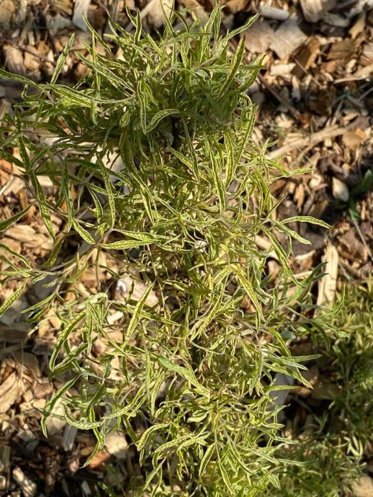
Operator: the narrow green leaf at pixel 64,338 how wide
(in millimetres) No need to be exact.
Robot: 7mm
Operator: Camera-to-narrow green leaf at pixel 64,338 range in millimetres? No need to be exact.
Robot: 665mm
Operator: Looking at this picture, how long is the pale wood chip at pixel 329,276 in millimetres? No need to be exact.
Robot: 70mm
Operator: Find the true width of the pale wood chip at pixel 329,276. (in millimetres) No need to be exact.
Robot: 17mm
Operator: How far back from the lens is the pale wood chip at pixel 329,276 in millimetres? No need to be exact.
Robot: 1045mm
